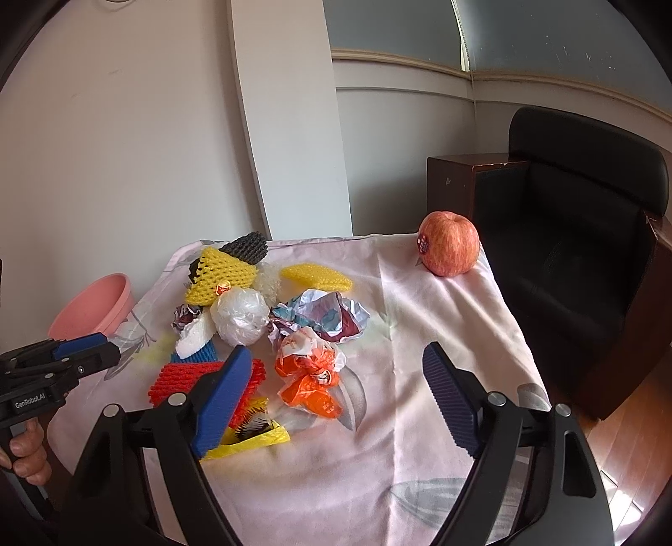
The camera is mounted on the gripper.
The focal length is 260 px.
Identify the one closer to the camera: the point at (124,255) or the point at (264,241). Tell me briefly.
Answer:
Should be the point at (264,241).
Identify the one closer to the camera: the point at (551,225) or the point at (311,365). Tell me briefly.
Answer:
Should be the point at (311,365).
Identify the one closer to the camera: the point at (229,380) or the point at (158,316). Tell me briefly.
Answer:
Should be the point at (229,380).
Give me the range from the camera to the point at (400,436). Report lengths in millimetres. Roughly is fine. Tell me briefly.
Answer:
Roughly 155 millimeters.
